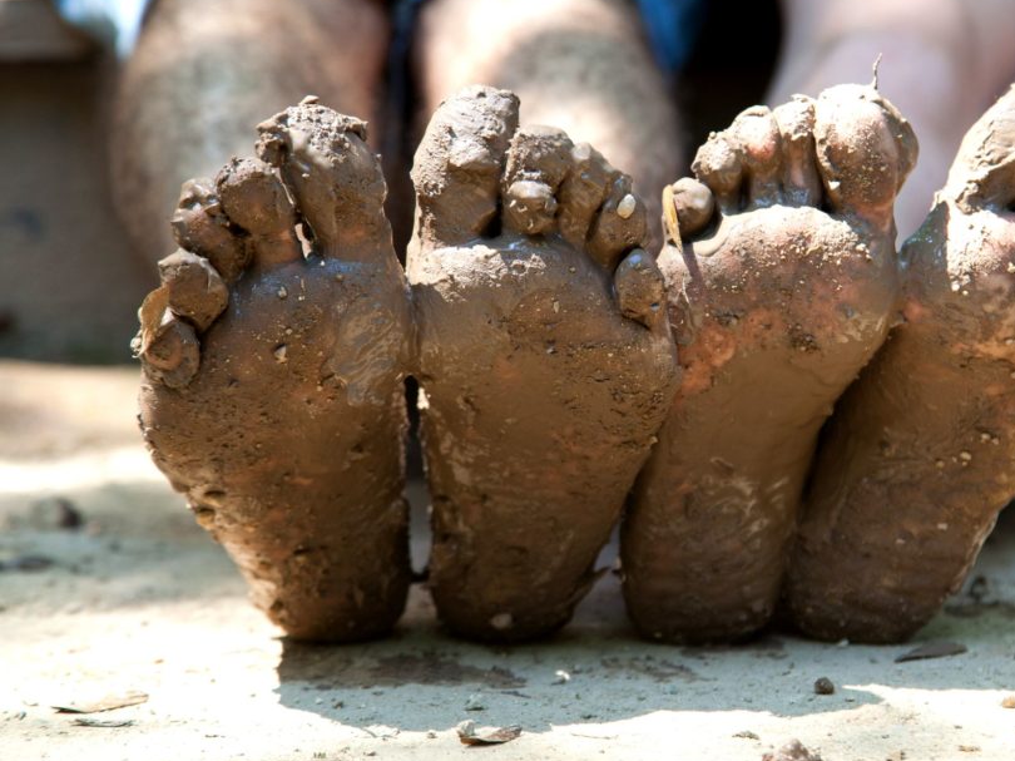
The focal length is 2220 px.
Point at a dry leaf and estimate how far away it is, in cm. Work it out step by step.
Location: (105, 703)
Edges: (55, 711), (147, 696)
Apparent size = √((147 - 55)² + (711 - 696)²) = 93 px
True size ≈ 3.5 cm
Distance = focal length · true size / apparent size = 2220 · 3.5 / 93 = 83.5 cm
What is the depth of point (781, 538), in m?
0.908
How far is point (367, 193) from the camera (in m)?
0.797
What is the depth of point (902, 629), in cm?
91.7
